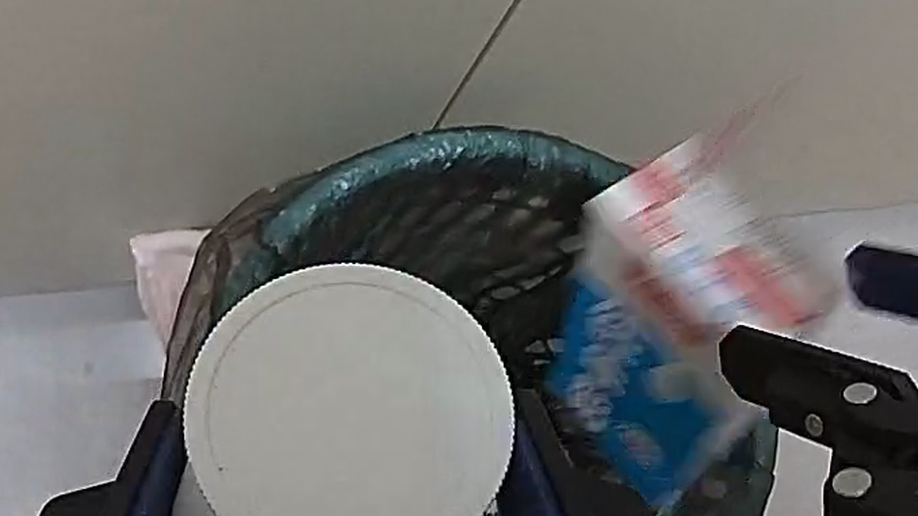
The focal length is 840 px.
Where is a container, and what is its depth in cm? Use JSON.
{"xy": [350, 401], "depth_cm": 9.1}
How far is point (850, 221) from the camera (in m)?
0.976
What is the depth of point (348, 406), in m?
0.090
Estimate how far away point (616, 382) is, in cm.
24.2
